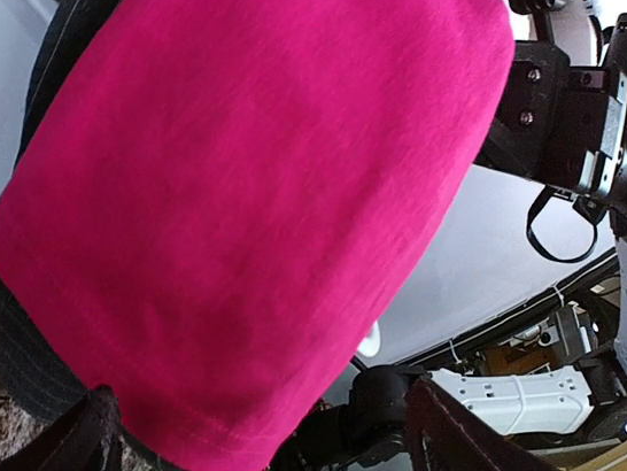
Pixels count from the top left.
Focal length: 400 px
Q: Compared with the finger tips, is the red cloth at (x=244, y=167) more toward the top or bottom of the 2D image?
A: top
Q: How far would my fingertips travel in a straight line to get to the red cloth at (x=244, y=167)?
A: roughly 6.1 centimeters
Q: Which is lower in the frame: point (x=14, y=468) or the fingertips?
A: point (x=14, y=468)
